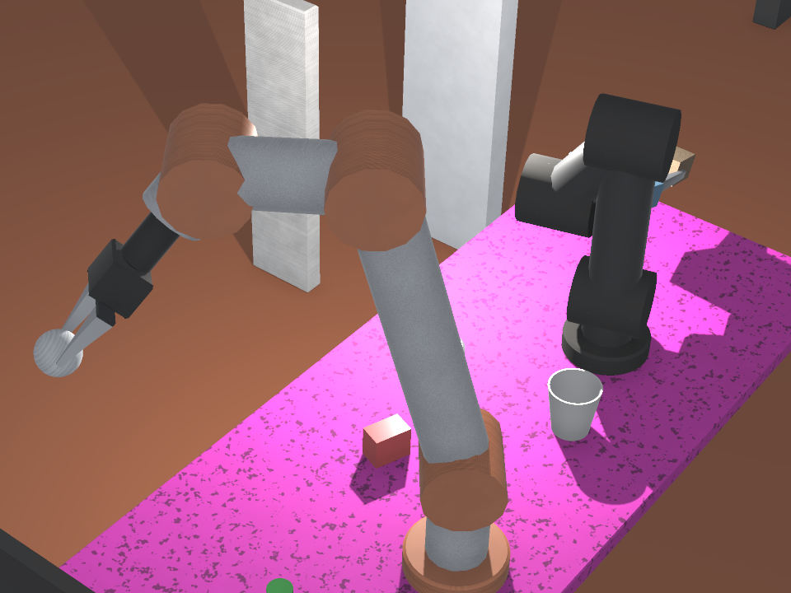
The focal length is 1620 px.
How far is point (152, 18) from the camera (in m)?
4.567
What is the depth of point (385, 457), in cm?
227.3
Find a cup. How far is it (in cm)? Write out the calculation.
Location: (573, 402)
Endpoints: (575, 368), (575, 440)
Apparent size = 440 - 368 = 72 px
Physical size: about 10.3 cm
Depth = focal length * physical size / apparent size = 1620 * 10.3 / 72 = 231.8 cm
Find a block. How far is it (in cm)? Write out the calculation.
Location: (386, 441)
Endpoints: (379, 422), (394, 460)
Apparent size = sqrt((394 - 379)^2 + (460 - 422)^2) = 41 px
Physical size: about 5.9 cm
Depth = focal length * physical size / apparent size = 1620 * 5.9 / 41 = 233.1 cm
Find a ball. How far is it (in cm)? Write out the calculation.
Location: (53, 351)
Endpoints: (46, 332), (68, 374)
Apparent size = sqrt((68 - 46)^2 + (374 - 332)^2) = 47 px
Physical size: about 5.5 cm
Depth = focal length * physical size / apparent size = 1620 * 5.5 / 47 = 189.6 cm
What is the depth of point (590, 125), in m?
2.208
